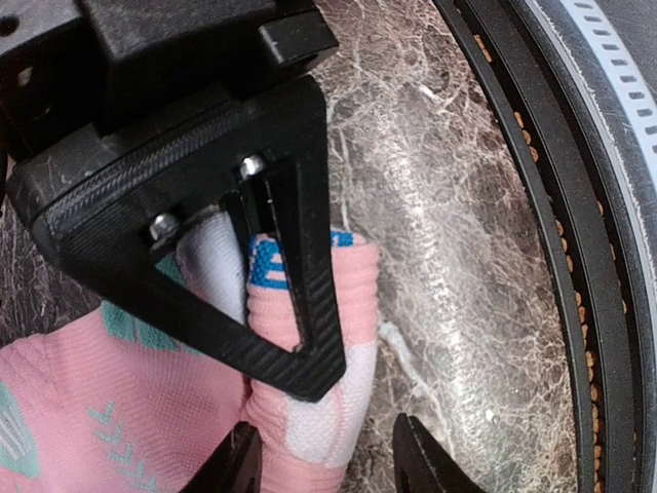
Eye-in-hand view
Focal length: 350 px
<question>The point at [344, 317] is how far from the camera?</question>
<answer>9.8 centimeters</answer>
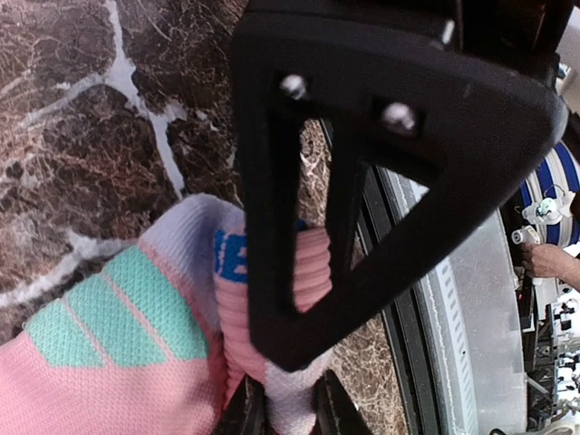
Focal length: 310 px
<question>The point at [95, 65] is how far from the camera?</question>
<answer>9.4 centimeters</answer>
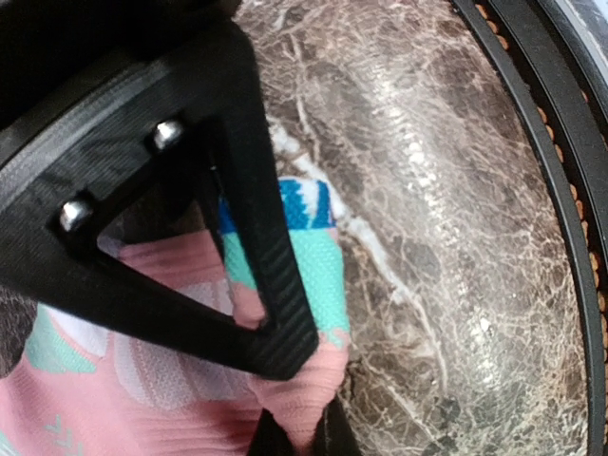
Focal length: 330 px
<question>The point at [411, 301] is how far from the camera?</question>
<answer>9.9 centimeters</answer>
